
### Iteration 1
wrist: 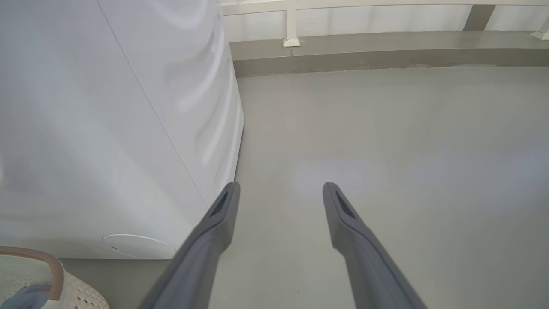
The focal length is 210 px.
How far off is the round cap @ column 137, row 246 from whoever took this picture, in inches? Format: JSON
{"result_in": 12.0}

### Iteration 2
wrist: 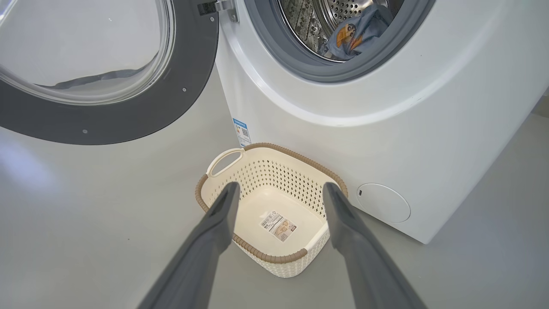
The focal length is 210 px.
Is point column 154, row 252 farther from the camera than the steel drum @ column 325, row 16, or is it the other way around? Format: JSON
{"result": "steel drum @ column 325, row 16"}
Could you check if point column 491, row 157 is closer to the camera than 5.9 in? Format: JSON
{"result": false}
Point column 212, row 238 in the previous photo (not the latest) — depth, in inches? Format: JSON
{"result_in": 2.8}
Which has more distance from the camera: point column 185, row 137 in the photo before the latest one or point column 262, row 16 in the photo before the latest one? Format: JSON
{"result": "point column 262, row 16 in the photo before the latest one"}
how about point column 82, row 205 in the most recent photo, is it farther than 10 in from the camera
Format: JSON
{"result": true}
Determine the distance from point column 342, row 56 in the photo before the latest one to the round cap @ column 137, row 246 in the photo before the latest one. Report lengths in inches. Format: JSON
{"result_in": 35.1}
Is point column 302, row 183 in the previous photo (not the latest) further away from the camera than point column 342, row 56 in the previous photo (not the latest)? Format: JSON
{"result": false}
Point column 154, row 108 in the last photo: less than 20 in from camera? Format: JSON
{"result": true}
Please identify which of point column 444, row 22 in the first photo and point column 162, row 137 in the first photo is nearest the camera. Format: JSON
{"result": "point column 162, row 137 in the first photo"}
